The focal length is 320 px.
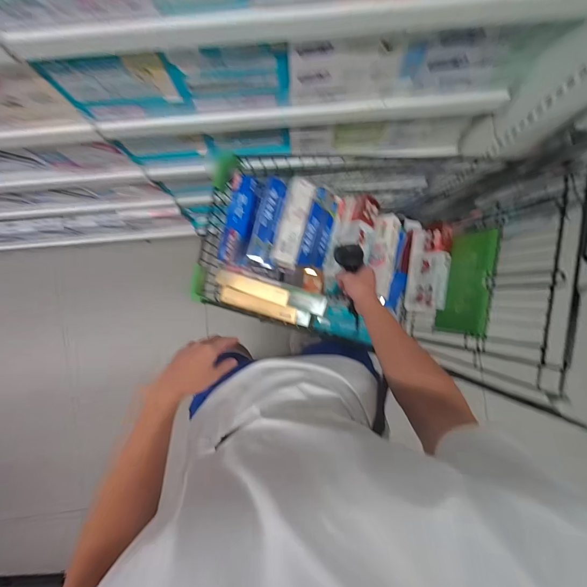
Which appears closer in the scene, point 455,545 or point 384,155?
point 455,545

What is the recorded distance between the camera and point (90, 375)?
1.624m

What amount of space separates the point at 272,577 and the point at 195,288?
0.599m

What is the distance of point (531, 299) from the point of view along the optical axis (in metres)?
0.631

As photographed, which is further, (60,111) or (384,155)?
(384,155)

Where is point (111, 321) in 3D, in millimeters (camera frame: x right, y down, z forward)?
(-954, 145, 1674)

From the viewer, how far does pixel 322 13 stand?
18.97 inches

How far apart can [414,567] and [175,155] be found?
39.36 inches

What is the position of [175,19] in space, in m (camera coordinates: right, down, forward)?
(-0.174, -0.404, 0.473)

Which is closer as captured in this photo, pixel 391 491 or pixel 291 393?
pixel 391 491

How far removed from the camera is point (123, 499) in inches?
15.90

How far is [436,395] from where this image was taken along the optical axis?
44.9 centimetres

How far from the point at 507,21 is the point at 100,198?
1.141 metres

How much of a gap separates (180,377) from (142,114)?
569mm

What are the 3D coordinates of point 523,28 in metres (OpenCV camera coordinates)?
(0.390, -0.449, 0.543)

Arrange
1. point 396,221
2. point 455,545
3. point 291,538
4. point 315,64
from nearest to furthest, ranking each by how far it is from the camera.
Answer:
point 455,545 → point 291,538 → point 315,64 → point 396,221

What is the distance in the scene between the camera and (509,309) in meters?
0.671

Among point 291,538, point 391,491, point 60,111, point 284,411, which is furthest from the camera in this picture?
point 60,111

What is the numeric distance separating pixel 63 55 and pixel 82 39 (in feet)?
0.196

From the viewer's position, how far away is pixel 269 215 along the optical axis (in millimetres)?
783

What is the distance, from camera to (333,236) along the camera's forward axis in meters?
0.863

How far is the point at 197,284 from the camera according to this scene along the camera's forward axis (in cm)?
72.5

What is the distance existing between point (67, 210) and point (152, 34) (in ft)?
2.925
